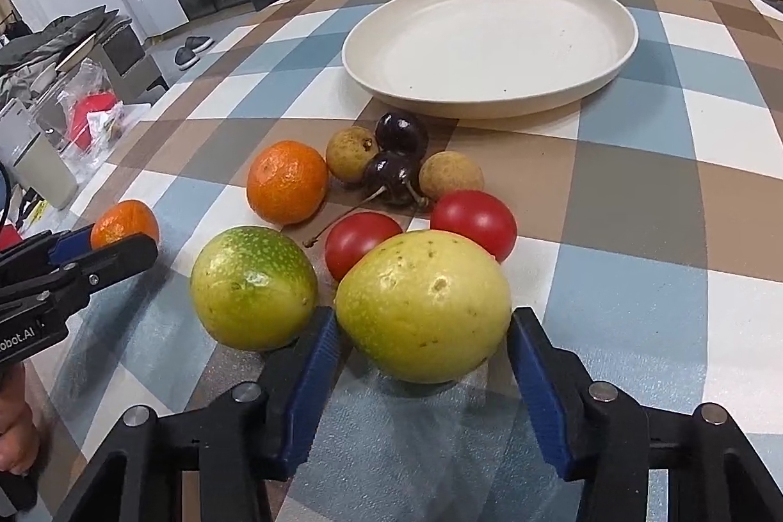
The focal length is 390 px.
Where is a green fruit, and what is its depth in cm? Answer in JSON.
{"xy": [253, 287], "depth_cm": 11.4}
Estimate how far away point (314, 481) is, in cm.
10.6
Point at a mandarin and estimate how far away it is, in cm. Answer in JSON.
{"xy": [123, 223], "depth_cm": 16.0}
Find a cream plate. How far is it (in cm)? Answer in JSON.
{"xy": [469, 108], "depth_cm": 17.5}
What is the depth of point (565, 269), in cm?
13.5
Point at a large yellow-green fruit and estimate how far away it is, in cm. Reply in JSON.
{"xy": [424, 307], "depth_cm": 9.6}
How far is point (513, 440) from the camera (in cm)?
10.4
